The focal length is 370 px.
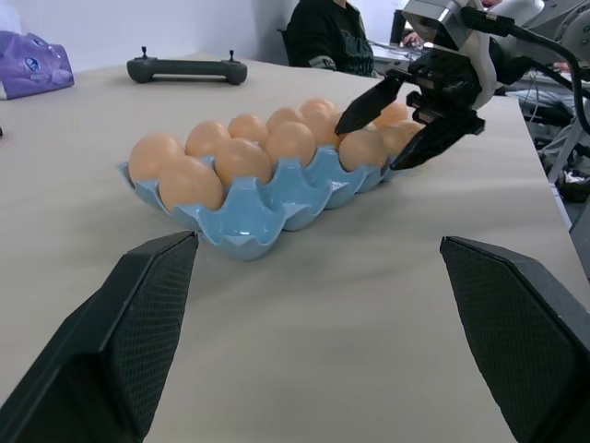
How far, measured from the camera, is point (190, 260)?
9.6 cm

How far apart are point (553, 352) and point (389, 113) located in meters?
0.319

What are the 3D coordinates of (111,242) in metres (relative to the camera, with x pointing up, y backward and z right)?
(-0.010, -0.222, -0.113)

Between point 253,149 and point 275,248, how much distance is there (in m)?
0.066

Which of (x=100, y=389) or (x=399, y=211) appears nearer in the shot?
(x=100, y=389)

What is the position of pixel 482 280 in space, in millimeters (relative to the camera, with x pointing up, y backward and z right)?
(-12, -82, 43)

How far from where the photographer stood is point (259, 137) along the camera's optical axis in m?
0.275

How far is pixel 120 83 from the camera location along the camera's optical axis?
1.933 ft

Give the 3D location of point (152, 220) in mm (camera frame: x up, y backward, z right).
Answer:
(4, -246, -97)

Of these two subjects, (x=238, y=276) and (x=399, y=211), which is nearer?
(x=238, y=276)

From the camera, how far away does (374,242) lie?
0.239 m

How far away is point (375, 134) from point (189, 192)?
146 mm

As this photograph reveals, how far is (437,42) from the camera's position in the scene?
26.8 centimetres

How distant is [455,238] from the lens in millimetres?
98

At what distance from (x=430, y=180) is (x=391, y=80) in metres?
0.094

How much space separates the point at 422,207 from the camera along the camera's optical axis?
0.283 meters

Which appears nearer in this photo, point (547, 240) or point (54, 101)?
point (547, 240)

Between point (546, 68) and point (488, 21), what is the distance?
0.323 ft

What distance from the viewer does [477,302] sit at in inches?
3.30

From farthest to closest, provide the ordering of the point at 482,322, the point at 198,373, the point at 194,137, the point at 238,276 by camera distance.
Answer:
1. the point at 194,137
2. the point at 238,276
3. the point at 198,373
4. the point at 482,322

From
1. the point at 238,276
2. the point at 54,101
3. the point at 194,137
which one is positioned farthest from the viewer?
the point at 54,101

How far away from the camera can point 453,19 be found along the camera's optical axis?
235mm

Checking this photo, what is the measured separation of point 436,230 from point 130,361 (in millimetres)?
234
